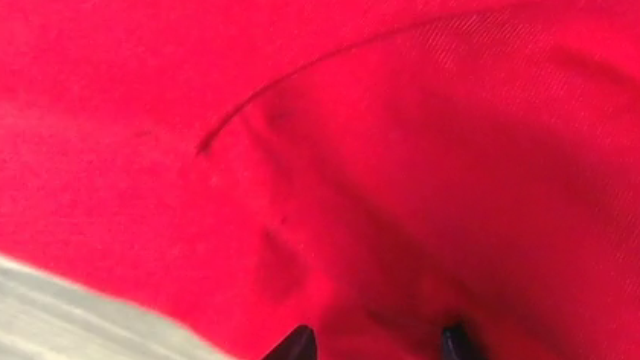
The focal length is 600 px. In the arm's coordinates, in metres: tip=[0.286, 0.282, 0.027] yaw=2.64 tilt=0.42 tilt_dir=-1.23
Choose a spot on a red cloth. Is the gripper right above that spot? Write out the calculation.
Red cloth: pixel (572, 122)
Spot straight below the gripper: (378, 330)
Gap right in the image ≈ 0.038 m
Gap up in the image ≈ 0.057 m
Image right, in the arm's axes = (cos(yaw), sin(yaw)) = (cos(2.64), sin(2.64)) = (-0.877, 0.481)
Image up, in the arm's axes = (-sin(yaw), cos(yaw)) = (-0.481, -0.877)
Move = gap right × image right + gap up × image up = 0.038 × (-0.877, 0.481) + 0.057 × (-0.481, -0.877) = (-0.061, -0.032) m
New position = tip + move = (0.286, 0.282) + (-0.061, -0.032) = (0.225, 0.250) m
Distance to move = √((-0.061)² + (-0.032)²) = 0.069 m
Lined up (within 0.02 m)? 0.069 ≥ 0.02, so no
